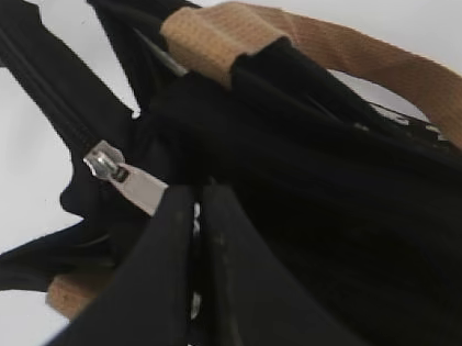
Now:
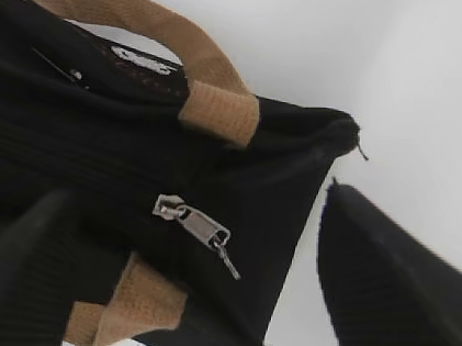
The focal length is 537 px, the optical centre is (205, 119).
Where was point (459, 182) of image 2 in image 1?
out of view
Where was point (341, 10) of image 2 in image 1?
out of view
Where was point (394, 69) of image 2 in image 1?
out of view
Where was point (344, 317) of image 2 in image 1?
on the gripper
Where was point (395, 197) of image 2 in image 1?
out of view
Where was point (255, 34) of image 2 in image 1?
out of view
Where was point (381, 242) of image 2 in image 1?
on the gripper
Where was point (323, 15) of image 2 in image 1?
out of view
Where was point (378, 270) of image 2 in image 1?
on the gripper
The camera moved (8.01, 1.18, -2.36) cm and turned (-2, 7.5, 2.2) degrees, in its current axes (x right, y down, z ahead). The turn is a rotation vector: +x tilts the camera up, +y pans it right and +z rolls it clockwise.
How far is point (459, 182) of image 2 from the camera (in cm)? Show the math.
Same point in image 1: out of view, so can't triangulate
Estimated depth: about 34.3 cm
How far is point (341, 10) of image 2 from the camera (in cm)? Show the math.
Same point in image 1: out of view, so can't triangulate
Estimated depth: about 36.1 cm
